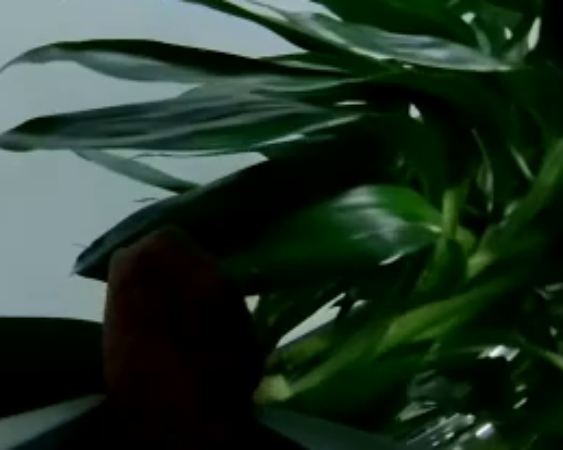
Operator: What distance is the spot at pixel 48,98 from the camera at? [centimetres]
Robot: about 30 centimetres
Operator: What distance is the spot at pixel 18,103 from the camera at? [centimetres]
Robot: about 28 centimetres
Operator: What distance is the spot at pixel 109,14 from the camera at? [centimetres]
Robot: about 30 centimetres
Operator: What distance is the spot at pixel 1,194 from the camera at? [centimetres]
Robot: about 29 centimetres
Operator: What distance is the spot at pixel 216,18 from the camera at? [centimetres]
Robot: about 35 centimetres
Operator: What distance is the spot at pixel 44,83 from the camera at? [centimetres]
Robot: about 29 centimetres
